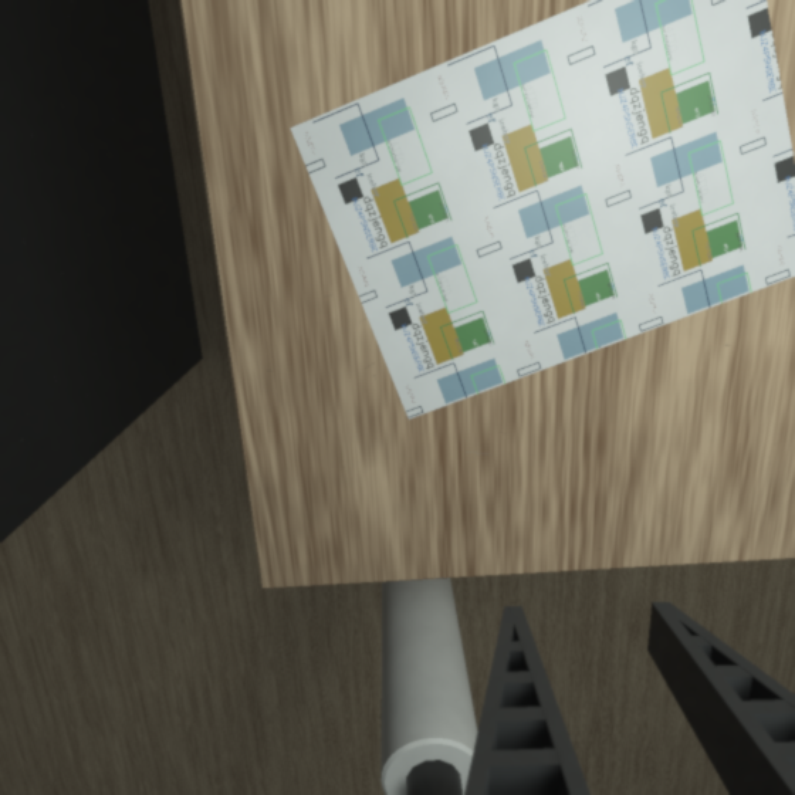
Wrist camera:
Gripper needs to go left or right to reach the spot at (621, 66)? right
How far is the sheet of paper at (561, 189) from my fingertips? No need to be exact. 32 cm
right of the claw: the spot at (294, 203)? Reply YES or NO. NO
How far away from the viewer does the spot at (533, 435) sit? No need to be exact. 46 cm
tcp to the spot at (621, 66) along the approach axis, how far
No need to be exact. 28 cm
